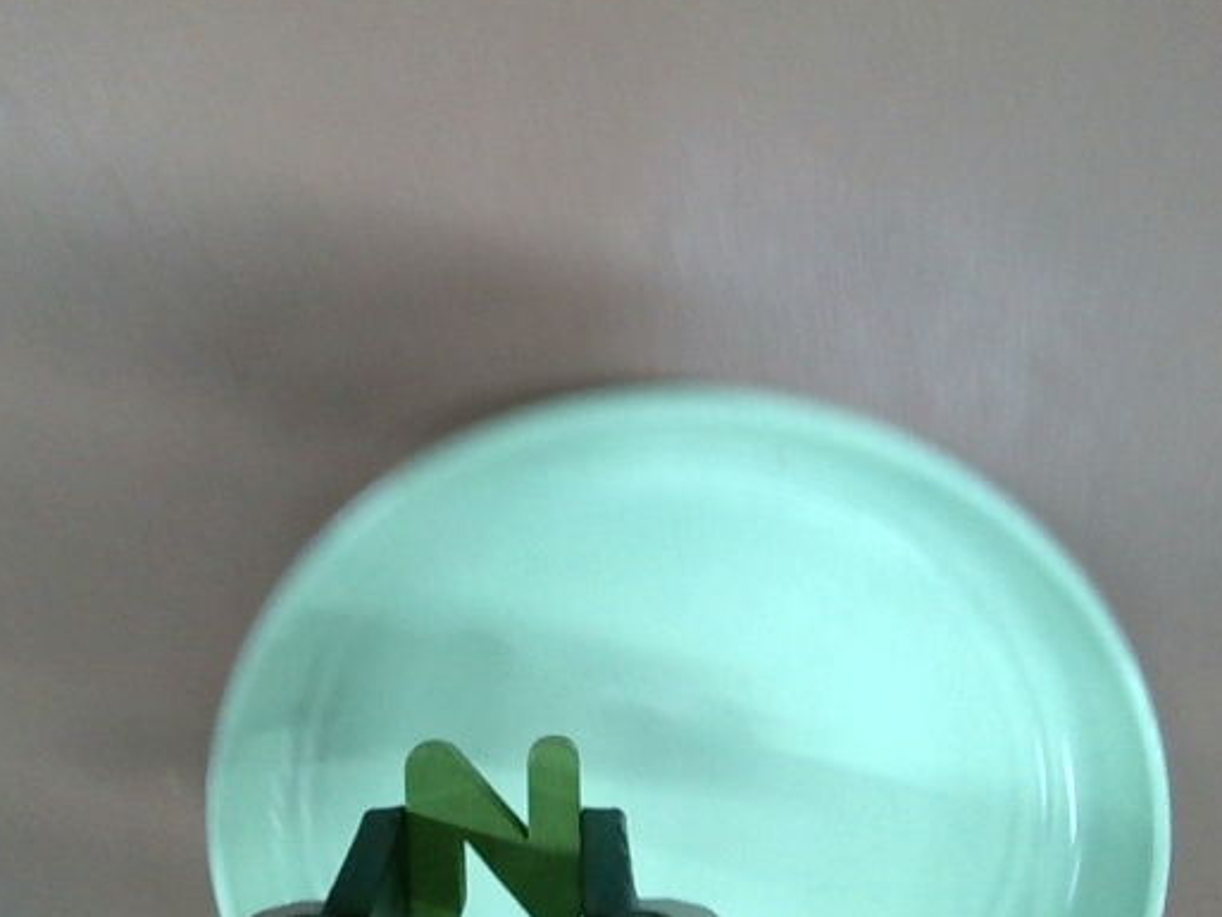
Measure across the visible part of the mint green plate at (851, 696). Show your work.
Physical size ≈ 18.7 cm
Edges: (259, 617), (1165, 787)
Apparent size = √((1165 − 259)² + (787 − 617)²) = 922 px
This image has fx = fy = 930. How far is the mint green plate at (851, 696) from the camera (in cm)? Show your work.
Depth = focal length × physical size / apparent size = 930 × 18.7 / 922 = 18.9 cm
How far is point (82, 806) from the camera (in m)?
0.23
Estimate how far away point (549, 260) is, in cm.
19.0
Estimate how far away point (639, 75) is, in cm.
18.2
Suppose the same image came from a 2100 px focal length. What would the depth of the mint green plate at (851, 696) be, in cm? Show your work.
Depth = focal length × physical size / apparent size = 2100 × 18.7 / 922 = 42.6 cm
